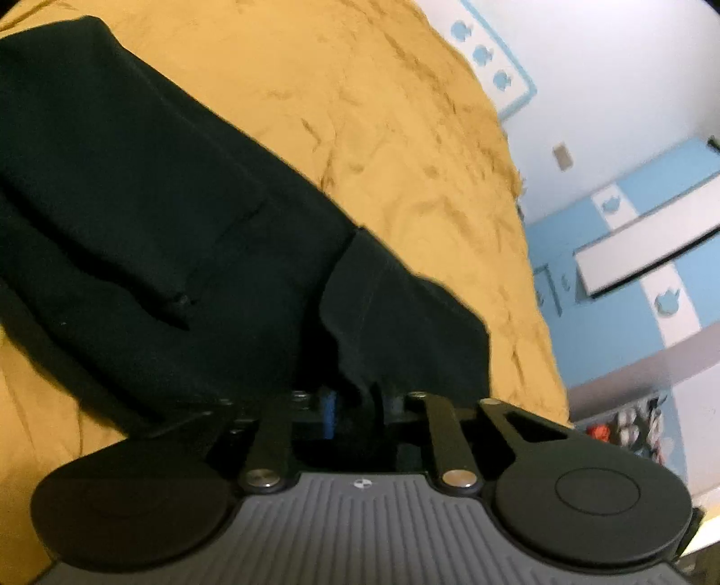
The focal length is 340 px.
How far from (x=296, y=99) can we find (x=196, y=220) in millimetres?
215

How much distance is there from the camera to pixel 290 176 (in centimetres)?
21.8

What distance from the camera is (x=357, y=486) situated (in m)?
0.061

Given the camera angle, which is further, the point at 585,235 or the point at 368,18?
the point at 585,235

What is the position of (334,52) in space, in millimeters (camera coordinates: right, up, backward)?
(-50, 430, -466)

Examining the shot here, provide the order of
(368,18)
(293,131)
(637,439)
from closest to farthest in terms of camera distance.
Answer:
(293,131) < (368,18) < (637,439)

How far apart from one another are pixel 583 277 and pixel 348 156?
171.2 centimetres

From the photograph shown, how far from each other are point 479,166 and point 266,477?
98.7 cm

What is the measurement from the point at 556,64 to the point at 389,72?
1.361 metres

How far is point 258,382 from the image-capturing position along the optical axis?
0.500 feet

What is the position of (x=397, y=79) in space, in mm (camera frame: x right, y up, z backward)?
(83, 538, -686)

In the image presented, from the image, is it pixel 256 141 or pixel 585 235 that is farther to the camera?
pixel 585 235

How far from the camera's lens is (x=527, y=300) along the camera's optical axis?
24.30 inches

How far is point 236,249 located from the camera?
0.172 metres

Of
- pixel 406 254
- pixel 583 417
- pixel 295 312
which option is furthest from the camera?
pixel 583 417

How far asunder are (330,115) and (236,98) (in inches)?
5.00

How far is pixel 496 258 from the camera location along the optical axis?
1.862 ft

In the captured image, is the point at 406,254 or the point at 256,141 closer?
the point at 256,141

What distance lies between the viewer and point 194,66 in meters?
0.207

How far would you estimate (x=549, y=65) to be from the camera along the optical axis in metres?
1.273

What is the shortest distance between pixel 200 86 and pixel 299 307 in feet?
0.655

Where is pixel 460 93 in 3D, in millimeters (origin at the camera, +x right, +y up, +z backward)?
(352, 755, -1021)

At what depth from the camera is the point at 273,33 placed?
33.5 cm
